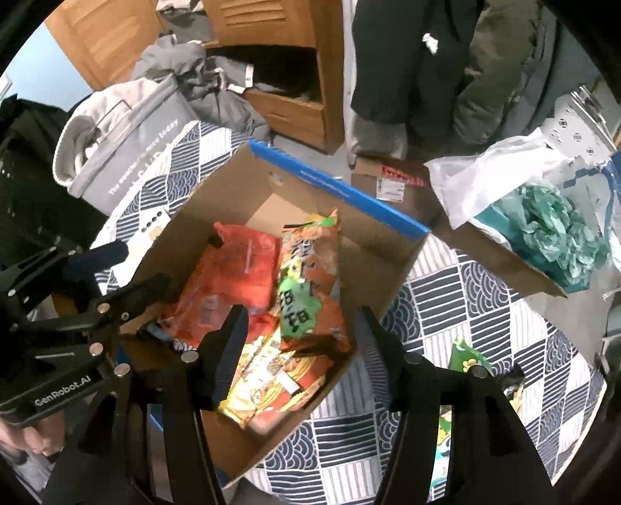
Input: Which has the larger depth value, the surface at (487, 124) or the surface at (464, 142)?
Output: Depth comparison of the surface at (487, 124) and the surface at (464, 142): the farther is the surface at (464, 142).
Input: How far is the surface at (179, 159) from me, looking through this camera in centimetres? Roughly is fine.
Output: Seen from the camera, the surface at (179, 159) lies at a depth of 43cm.
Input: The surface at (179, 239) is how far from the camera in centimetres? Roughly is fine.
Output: The surface at (179, 239) is at a depth of 26cm.
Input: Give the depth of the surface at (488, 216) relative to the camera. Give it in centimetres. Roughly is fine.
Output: The distance between the lens and the surface at (488, 216) is 30cm.
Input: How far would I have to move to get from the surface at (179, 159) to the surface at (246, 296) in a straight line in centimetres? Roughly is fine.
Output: The surface at (246, 296) lies at a distance from the surface at (179, 159) of about 36cm.
